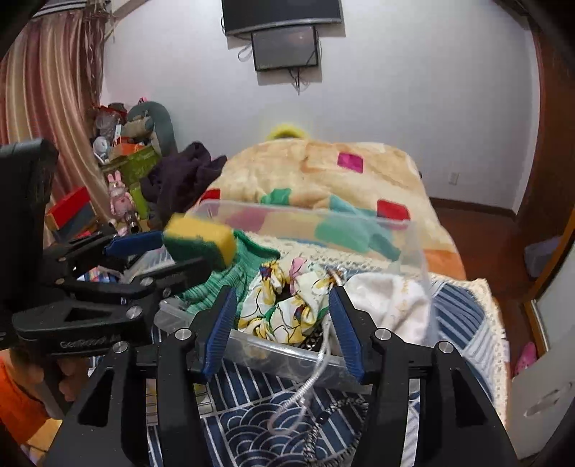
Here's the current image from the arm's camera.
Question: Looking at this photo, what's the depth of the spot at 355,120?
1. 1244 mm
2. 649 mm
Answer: 1

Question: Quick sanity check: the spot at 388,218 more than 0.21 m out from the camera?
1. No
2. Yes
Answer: 2

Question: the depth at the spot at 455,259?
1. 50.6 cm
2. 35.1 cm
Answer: 2

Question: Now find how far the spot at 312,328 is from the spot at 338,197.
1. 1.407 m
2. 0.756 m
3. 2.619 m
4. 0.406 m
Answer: 4

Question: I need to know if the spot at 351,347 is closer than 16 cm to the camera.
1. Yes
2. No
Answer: 1

